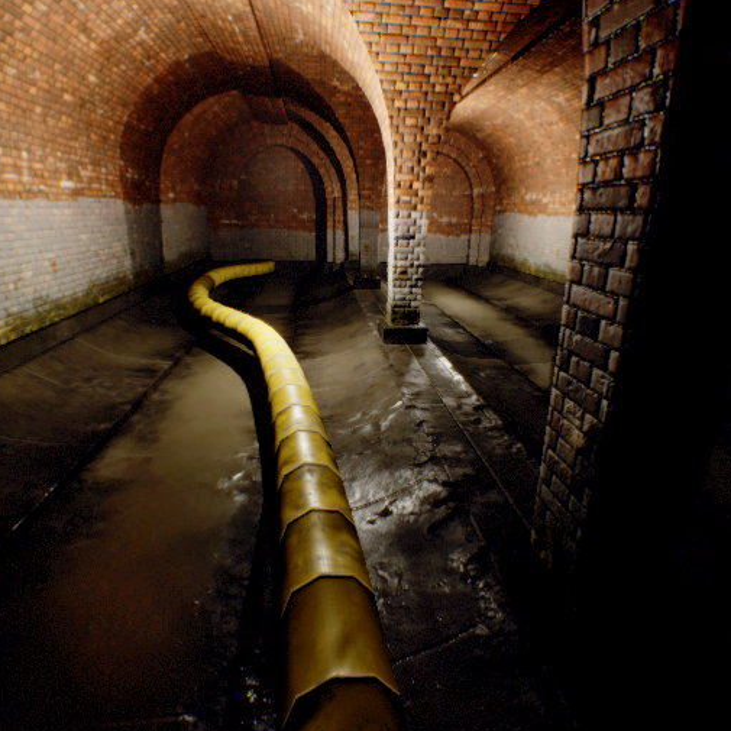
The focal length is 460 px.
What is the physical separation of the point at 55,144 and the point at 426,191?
4.98 m

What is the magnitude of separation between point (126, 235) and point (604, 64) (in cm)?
896

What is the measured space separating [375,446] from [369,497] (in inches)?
27.5

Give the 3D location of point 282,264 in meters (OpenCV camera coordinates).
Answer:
(-2.89, -3.56, 16.27)

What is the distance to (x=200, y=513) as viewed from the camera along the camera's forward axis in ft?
11.8

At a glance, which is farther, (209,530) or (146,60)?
(146,60)

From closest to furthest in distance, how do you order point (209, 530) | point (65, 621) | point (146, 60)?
point (65, 621)
point (209, 530)
point (146, 60)

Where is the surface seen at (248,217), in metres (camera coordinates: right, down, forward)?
(-3.99, -5.03, 15.78)

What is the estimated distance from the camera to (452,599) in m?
2.37

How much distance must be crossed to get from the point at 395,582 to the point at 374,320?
5754 millimetres

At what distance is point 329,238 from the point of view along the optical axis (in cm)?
1570

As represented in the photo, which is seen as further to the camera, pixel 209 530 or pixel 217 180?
pixel 217 180

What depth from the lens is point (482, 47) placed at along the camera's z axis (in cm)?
517

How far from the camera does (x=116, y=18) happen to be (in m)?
5.89

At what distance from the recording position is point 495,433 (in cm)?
398

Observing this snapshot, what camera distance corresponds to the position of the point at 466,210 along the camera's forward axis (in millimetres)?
16113

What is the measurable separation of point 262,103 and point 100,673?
40.0 ft

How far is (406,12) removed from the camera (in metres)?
4.84

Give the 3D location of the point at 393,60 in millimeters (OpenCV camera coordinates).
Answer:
(312, -3448, 5219)

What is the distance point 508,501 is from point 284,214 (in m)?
14.7

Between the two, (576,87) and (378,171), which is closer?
(576,87)

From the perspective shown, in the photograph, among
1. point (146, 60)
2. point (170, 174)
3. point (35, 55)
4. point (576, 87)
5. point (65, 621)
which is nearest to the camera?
point (65, 621)

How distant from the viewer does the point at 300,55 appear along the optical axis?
322 inches
